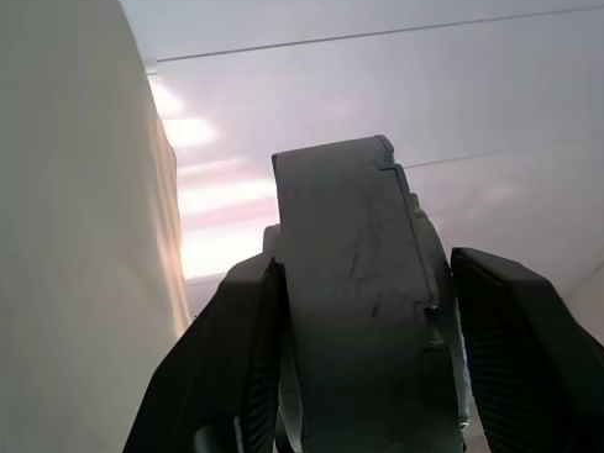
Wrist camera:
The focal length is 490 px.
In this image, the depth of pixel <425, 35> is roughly 31.2 inches.
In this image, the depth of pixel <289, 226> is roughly 3.9 inches.
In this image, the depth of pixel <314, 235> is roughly 3.8 inches.
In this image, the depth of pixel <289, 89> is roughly 35.4 inches.
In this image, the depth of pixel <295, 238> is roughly 3.8 inches.
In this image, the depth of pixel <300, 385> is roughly 3.4 inches.
